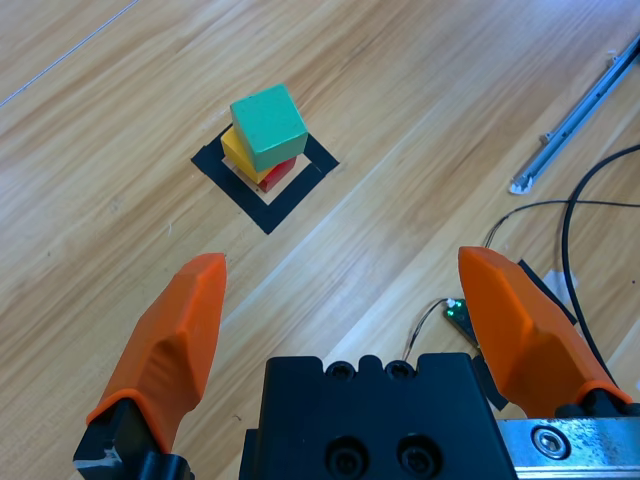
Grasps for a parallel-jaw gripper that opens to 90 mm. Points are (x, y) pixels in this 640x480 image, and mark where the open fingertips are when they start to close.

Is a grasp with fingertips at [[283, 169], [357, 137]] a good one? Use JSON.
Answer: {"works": false, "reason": "finger_hits_object"}

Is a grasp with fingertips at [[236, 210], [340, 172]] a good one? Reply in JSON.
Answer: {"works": false, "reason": "misses"}

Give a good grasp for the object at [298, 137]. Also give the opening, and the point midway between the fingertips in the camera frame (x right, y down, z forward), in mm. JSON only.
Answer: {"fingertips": [[229, 152], [305, 119]], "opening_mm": 63, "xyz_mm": [-38, -80, 294]}

